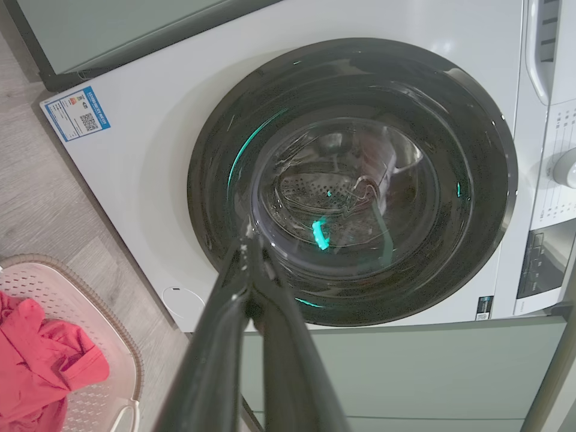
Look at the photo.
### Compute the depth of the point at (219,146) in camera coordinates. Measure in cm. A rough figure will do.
44 cm from the camera.

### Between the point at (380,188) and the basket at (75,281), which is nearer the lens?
Going with the basket at (75,281).

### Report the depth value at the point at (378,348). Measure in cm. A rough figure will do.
Somewhere near 70 cm.

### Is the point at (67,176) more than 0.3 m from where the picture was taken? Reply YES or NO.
YES

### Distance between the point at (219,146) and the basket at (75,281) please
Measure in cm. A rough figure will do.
It comes to 28 cm.

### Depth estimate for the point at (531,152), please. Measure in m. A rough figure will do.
Close to 0.42 m.

